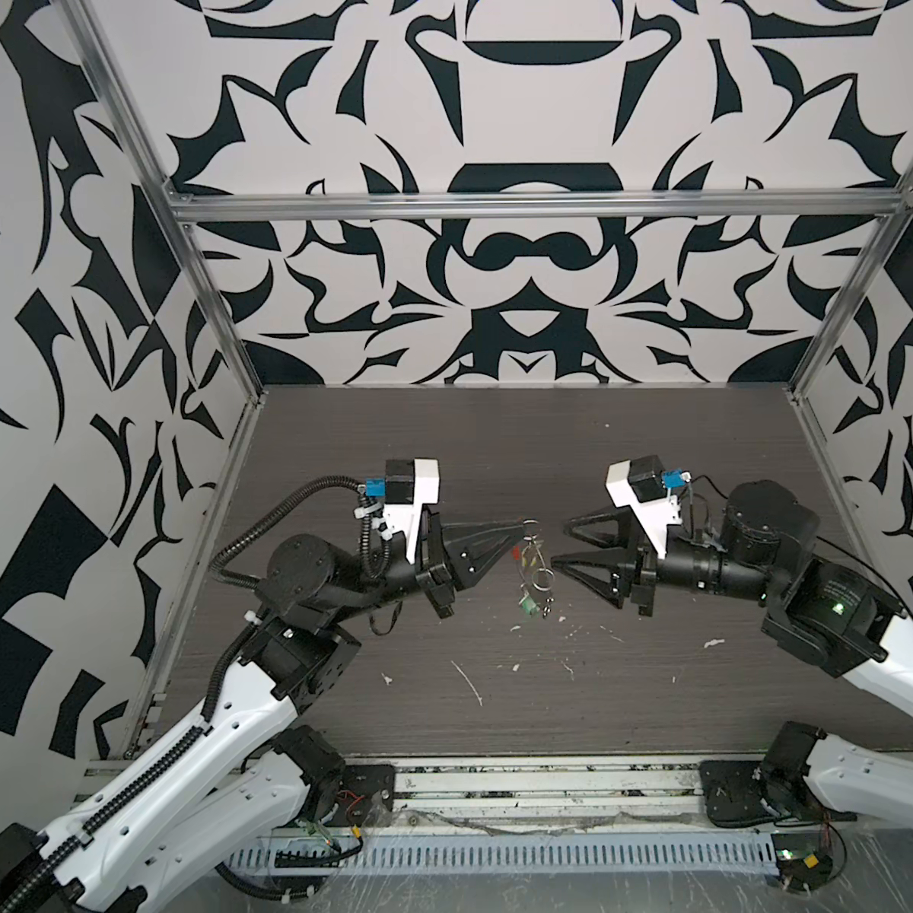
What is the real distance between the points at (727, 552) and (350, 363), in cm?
94.2
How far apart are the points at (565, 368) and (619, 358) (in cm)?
11.7
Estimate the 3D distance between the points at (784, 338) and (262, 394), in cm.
110.8
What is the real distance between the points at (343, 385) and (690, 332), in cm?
74.9
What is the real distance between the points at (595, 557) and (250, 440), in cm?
89.3
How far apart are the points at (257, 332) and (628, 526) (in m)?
0.91
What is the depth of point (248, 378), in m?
1.22
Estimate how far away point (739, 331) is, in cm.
118.6
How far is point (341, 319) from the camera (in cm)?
114.2
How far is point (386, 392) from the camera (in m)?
1.25
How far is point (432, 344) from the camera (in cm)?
119.1
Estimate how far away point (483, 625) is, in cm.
90.1
